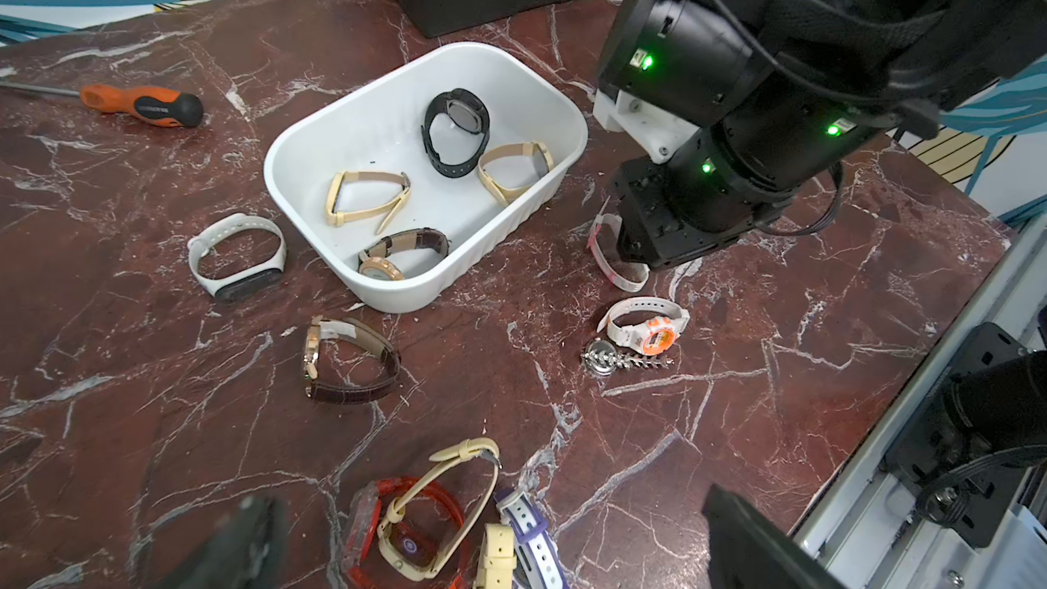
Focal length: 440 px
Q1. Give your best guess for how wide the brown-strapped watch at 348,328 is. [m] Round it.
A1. About 0.06 meters.

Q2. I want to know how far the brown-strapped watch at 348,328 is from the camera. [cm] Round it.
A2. That's 31 centimeters.

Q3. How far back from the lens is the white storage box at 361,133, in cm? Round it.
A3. Around 39 centimeters.

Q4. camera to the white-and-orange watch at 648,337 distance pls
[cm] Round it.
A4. Looks like 33 centimeters.

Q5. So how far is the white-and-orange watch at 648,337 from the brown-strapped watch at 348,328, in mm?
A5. About 222 millimeters, straight-line.

